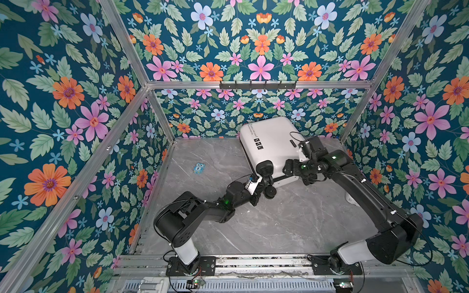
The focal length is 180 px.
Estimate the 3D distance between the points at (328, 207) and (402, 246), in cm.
52.2
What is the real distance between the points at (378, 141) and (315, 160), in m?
0.597
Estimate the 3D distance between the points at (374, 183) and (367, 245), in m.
0.621
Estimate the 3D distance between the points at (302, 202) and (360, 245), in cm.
40.3
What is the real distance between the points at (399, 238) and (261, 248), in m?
0.547
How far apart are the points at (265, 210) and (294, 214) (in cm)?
14.5
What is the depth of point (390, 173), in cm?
86.2
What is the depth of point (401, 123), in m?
0.792
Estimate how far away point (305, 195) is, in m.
0.965
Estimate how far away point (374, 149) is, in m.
0.964
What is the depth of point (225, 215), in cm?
67.3
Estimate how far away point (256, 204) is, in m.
0.800
